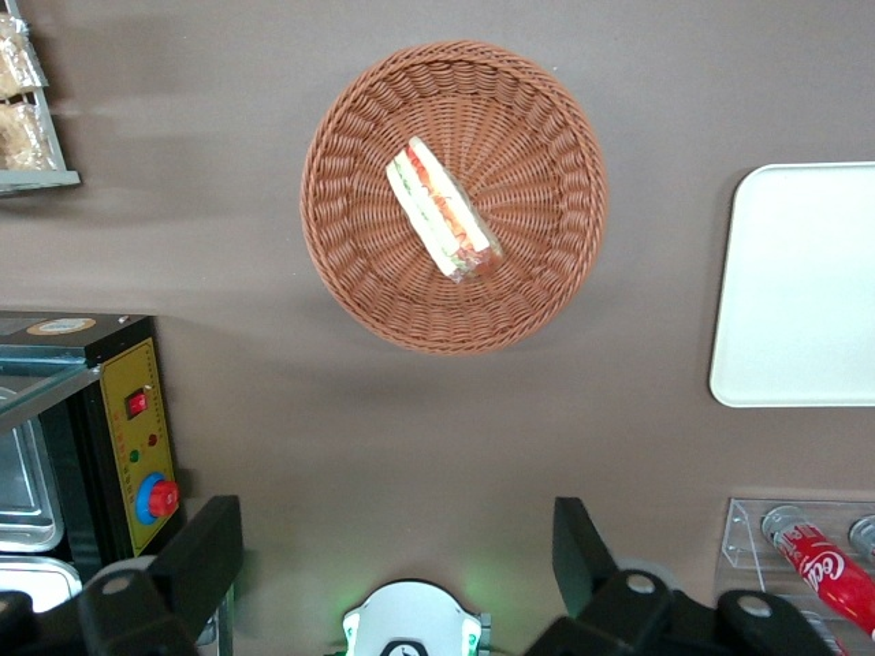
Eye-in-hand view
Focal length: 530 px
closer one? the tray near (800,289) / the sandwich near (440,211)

the sandwich

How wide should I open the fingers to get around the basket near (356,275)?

around 29.3 centimeters

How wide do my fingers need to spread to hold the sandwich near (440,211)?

around 5.7 centimeters

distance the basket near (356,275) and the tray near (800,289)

around 47.7 centimeters

